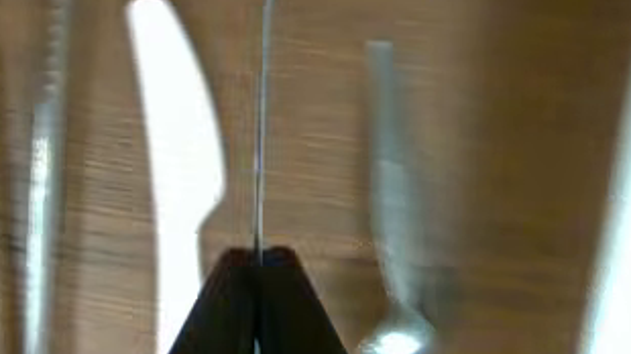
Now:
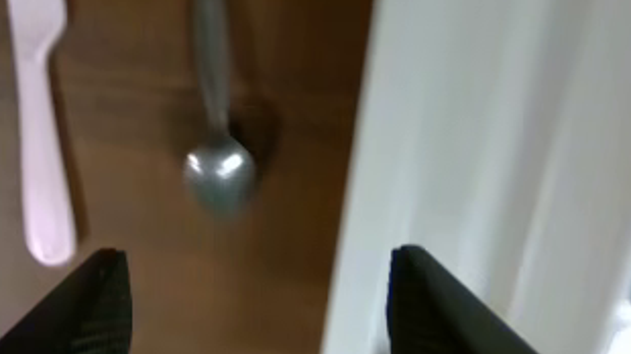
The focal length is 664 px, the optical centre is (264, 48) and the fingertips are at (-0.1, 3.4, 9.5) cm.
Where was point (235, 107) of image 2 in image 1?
[418, 280]
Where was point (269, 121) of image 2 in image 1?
[450, 288]
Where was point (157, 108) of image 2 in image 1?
[322, 277]
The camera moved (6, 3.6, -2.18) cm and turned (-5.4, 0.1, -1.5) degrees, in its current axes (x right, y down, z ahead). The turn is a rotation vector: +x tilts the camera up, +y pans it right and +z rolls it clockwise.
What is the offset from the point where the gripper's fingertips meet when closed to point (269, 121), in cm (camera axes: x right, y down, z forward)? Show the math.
Match in image 1: (450, 288)
Lens distortion: small
Corrected for the turn = (450, 288) rotated by (5.4, -0.1, 1.5) degrees = (438, 224)
Disparity in x = 438 - 269 = 169 px
Pixels from centre = 438 - 264 = 174 px
Depth = (focal length × move right - pixels from centre × move ahead) / disparity = (664 × 6 - 174 × (-2.18)) / 169 = (3984 - (-379.32)) / 169 = 4363.32 / 169 = 25.8 cm
Right of the camera = (x - centre x) × depth / focal length = (269 - 264) × 25.8 / 664 = 0.2 cm
Down from the camera = (y - centre y) × depth / focal length = (121 - 48) × 25.8 / 664 = 2.8 cm
From the fingertips = (right, down, depth) - fingertips = (0.2, 2.8, 25.8) - (-0.1, 3.4, 9.5) = (0.3, -0.6, 16.3) cm
Is that point where the fingertips would close? no
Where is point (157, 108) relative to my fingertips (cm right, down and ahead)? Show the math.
Match in image 1: (322, 277)
Lens distortion: small
Corrected for the turn = (322, 277) rotated by (5.4, -0.1, 1.5) degrees = (314, 210)
Disparity in x = 314 - 157 = 157 px
Pixels from centre = 314 - 264 = 50 px
Depth = (focal length × move right - pixels from centre × move ahead) / disparity = (664 × 6 - 50 × (-2.18)) / 157 = (3984 - (-109)) / 157 = 4093 / 157 = 26.1 cm
Right of the camera = (x - centre x) × depth / focal length = (157 - 264) × 26.1 / 664 = -4.2 cm
Down from the camera = (y - centre y) × depth / focal length = (108 - 48) × 26.1 / 664 = 2.4 cm
From the fingertips = (right, down, depth) - fingertips = (-4.2, 2.4, 26.1) - (-0.1, 3.4, 9.5) = (-4.1, -1.0, 16.6) cm
Is that point where the fingertips would close? no
